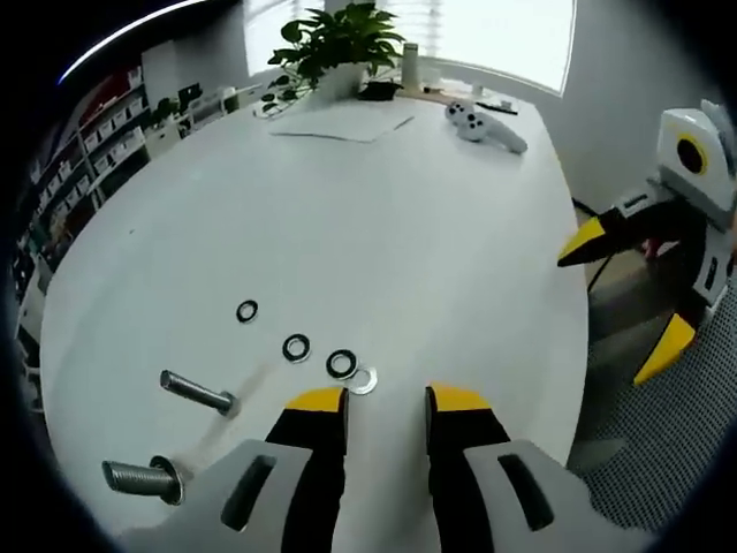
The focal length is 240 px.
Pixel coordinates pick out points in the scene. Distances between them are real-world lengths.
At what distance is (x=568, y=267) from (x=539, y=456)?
20.8 cm

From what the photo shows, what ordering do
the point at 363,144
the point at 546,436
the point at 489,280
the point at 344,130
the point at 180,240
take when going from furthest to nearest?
the point at 344,130 > the point at 363,144 > the point at 180,240 > the point at 489,280 > the point at 546,436

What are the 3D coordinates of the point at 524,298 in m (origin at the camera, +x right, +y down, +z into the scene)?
(0.112, 0.014, 0.169)

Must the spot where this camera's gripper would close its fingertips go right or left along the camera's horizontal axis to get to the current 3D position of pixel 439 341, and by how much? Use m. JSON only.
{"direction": "right", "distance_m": 0.039}

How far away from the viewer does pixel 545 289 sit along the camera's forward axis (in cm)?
17.4

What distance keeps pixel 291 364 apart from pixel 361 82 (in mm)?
843

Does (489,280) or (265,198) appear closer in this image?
(489,280)

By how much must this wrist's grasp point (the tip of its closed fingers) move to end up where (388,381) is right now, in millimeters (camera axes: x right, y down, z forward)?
(6, 9, 11)

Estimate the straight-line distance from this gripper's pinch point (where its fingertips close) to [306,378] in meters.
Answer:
0.04

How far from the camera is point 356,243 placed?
7.94 inches

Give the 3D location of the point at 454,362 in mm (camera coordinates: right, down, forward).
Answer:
(45, 51, 142)

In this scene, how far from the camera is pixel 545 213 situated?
240mm

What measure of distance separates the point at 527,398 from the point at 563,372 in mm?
39

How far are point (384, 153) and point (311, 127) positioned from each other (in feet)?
0.70

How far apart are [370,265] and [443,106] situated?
2.110 ft

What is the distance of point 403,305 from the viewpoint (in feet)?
0.55

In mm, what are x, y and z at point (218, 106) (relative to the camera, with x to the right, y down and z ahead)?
(-1796, -1905, 1676)

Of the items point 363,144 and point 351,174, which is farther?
point 363,144

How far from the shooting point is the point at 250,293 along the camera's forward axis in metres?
0.17

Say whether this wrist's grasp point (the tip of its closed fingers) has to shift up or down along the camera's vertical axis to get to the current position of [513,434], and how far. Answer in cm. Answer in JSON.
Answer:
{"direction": "down", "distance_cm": 4.3}

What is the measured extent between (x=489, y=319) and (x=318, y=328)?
11.8 cm

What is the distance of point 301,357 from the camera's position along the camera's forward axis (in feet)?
0.46

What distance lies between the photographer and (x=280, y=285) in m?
0.17

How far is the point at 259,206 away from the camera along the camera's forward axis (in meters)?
0.24

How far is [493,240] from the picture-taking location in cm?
20.7

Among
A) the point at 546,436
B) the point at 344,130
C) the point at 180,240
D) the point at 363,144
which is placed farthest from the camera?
the point at 344,130
